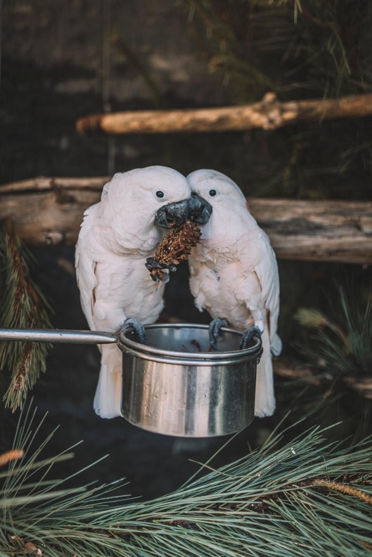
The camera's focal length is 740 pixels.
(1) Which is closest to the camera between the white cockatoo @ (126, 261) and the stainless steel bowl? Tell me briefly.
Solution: The closer one is the stainless steel bowl.
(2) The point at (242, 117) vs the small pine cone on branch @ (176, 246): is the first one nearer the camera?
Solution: No
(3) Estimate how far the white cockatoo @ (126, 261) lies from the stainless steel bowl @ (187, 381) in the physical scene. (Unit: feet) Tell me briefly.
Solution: They're about 1.1 ft apart.
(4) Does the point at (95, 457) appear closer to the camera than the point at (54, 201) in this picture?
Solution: No
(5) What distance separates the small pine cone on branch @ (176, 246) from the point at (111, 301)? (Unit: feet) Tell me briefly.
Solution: ~0.8 ft
